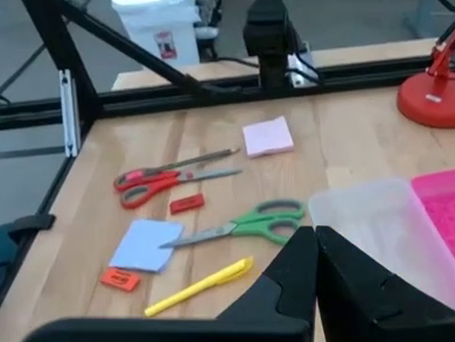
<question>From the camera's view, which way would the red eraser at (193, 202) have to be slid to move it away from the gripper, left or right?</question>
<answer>left</answer>
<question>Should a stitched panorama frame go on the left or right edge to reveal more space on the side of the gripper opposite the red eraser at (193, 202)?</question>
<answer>right</answer>
